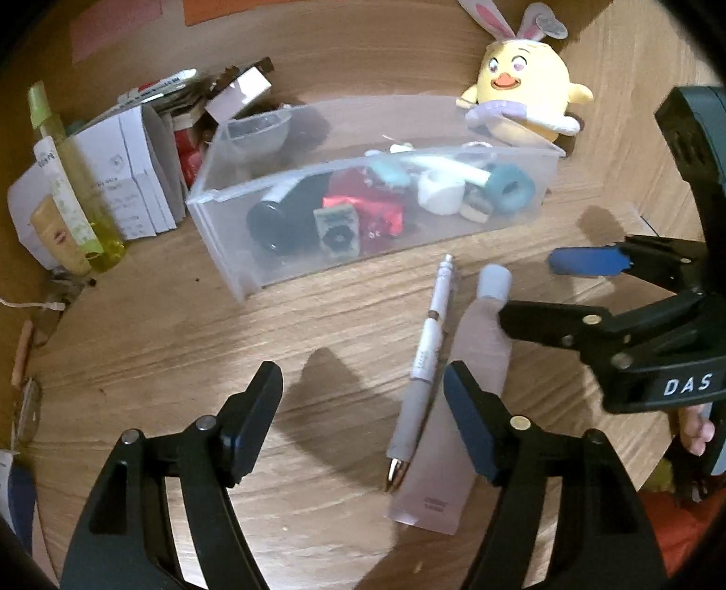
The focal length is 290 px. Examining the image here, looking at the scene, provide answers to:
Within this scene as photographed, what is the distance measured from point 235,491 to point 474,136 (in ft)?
1.158

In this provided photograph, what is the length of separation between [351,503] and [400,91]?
1.537 ft

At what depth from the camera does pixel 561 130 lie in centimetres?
24.9

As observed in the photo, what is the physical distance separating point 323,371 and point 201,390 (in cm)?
7.1

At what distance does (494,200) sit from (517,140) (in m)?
0.085

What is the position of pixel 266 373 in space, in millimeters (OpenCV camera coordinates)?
(-37, 30, 101)

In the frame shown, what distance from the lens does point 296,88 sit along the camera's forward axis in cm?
30.0

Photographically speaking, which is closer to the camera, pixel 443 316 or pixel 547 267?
pixel 443 316

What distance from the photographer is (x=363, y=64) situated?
299mm

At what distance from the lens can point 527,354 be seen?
0.461ft

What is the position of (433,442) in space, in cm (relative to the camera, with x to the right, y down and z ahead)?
(2.9, 6.1, 10.5)

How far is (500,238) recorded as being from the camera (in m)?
0.204

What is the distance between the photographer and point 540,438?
0.062m

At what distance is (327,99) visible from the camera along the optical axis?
32.6 cm

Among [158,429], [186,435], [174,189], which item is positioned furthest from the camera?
[174,189]

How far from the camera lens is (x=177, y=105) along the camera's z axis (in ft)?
0.607

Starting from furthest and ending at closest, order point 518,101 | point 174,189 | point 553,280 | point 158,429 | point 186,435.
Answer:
point 518,101, point 174,189, point 553,280, point 158,429, point 186,435

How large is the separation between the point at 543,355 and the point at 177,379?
0.215 m

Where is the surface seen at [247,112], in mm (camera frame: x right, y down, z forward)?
(-130, -205, 253)

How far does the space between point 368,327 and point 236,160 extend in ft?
0.681

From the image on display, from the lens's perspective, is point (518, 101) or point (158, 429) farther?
point (518, 101)

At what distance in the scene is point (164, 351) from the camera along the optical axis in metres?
0.149

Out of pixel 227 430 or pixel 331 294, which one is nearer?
pixel 227 430
